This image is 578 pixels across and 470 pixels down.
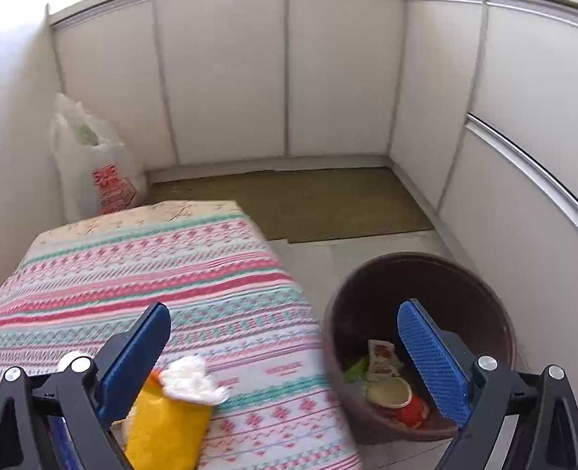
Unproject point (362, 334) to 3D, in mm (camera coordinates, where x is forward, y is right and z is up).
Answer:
(480, 133, -179)

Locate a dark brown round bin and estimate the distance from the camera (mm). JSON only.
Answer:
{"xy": [419, 270], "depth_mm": 392}

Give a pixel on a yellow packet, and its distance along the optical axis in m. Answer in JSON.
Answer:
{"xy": [165, 442], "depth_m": 0.197}

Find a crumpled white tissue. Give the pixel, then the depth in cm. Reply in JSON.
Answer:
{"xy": [193, 377], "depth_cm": 25.6}

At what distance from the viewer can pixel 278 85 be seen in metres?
0.84

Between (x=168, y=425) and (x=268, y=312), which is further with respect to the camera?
(x=268, y=312)

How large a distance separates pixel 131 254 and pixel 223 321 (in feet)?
0.69

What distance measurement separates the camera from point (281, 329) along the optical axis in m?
0.33

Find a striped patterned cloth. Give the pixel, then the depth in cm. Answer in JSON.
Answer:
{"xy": [151, 262], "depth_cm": 41.1}

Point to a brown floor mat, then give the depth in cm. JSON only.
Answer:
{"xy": [313, 202], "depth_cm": 96.8}

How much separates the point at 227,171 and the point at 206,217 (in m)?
0.61

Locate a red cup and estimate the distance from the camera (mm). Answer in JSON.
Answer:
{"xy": [402, 401], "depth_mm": 395}

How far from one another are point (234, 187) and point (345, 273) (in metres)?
0.54

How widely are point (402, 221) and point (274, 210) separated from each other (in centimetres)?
42.9

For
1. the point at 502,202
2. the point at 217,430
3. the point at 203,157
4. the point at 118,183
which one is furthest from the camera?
the point at 203,157

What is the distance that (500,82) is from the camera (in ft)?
1.39

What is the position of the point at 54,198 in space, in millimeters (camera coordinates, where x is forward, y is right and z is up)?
(704, -782, 114)

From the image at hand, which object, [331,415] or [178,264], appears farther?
[178,264]

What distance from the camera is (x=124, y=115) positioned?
0.81m

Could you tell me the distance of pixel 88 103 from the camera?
73.9cm

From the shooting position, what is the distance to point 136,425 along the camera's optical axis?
198 mm

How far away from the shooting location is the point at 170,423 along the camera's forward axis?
0.698 feet

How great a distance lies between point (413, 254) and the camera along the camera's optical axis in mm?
385
